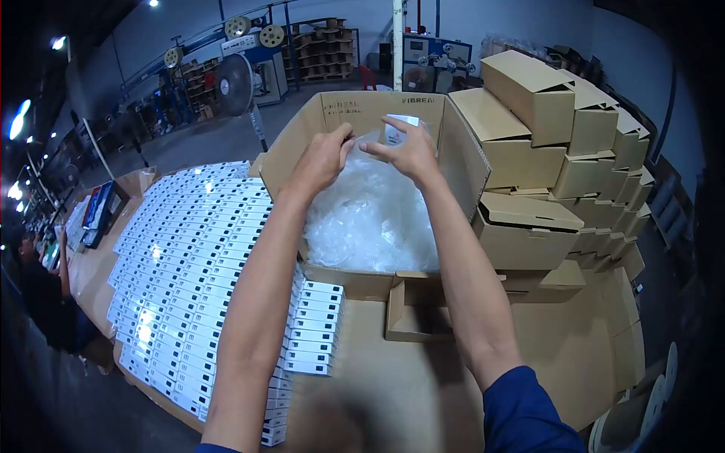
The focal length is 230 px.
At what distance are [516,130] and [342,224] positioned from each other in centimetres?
35.6

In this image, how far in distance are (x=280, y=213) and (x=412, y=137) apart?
0.722 feet

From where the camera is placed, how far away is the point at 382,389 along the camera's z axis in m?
0.407

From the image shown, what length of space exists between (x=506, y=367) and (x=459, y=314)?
0.321 ft

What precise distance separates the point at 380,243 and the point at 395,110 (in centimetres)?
29.7

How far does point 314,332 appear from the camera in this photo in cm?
41.7

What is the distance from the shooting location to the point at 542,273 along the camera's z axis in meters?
0.390

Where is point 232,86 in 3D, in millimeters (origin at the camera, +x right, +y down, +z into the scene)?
(-773, -872, 1099)

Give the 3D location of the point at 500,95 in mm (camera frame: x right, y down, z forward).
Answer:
(267, -247, 322)

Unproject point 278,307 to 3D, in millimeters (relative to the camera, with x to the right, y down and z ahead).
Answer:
(-97, 100, 265)

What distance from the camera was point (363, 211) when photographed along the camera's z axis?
0.483m

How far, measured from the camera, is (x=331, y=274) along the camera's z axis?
499 mm

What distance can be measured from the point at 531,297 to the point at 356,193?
0.511 metres

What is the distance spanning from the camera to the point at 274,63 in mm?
3265

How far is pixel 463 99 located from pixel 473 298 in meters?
0.366

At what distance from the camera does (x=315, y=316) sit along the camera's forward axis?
1.449 ft

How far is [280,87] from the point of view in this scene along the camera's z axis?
377.9 centimetres

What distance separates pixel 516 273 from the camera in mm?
409
